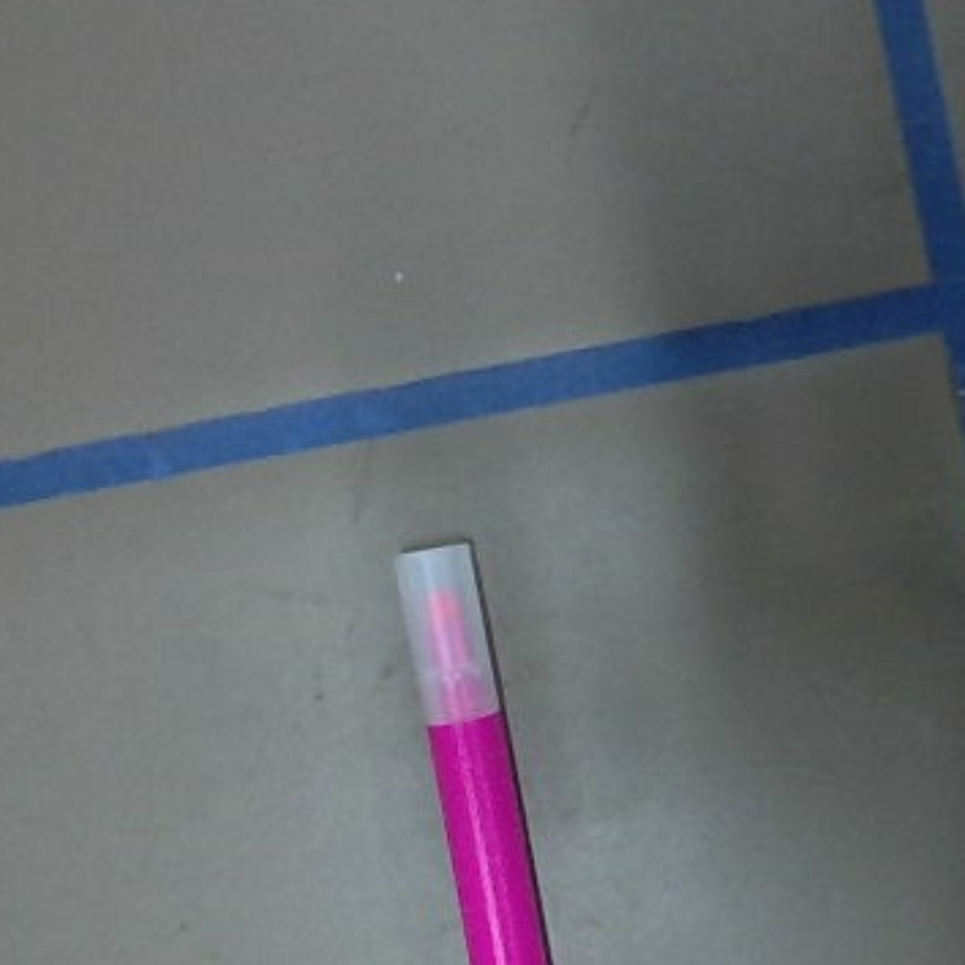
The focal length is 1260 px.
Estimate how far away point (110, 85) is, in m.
0.255
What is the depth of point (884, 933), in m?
0.264
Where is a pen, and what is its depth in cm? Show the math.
Location: (494, 906)
Opposite edges: (452, 873), (533, 858)
Apparent size = √((533 - 452)² + (873 - 858)²) = 82 px
Physical size ≈ 1.7 cm
Depth = focal length · physical size / apparent size = 1260 · 1.7 / 82 = 26.1 cm
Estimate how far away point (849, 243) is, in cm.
25.6
